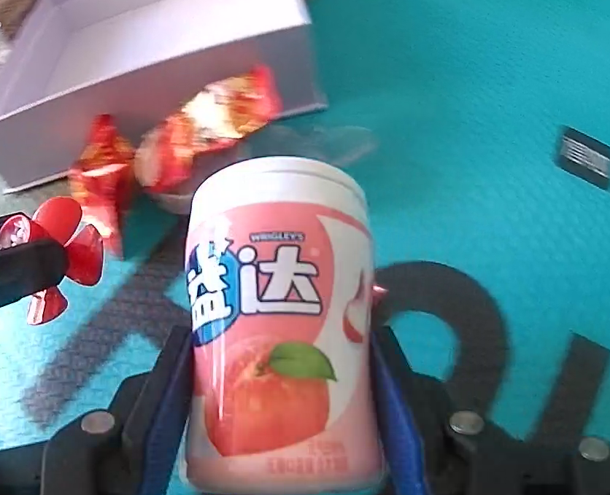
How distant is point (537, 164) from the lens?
223mm

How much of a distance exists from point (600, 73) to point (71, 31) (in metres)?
0.475

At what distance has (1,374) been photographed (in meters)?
0.188

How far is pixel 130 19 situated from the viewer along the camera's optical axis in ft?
1.181

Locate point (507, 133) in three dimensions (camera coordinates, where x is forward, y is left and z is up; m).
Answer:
(0.236, -0.119, 0.064)

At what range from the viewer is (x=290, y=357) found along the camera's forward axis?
9.3 cm

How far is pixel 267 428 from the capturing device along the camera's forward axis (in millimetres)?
86

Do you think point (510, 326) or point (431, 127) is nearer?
point (510, 326)

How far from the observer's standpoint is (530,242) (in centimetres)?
20.0

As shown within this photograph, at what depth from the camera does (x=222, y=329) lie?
0.098m

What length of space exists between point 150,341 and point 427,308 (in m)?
0.126

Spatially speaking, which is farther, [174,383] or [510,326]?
[510,326]

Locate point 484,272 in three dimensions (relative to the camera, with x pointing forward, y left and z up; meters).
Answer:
(0.196, -0.083, -0.012)

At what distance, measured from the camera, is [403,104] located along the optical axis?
0.840ft

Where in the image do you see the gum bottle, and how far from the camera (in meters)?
(279,333), 0.095 meters

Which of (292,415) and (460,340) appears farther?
(460,340)

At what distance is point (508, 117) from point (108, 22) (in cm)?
36.8

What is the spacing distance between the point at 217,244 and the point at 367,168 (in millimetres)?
146
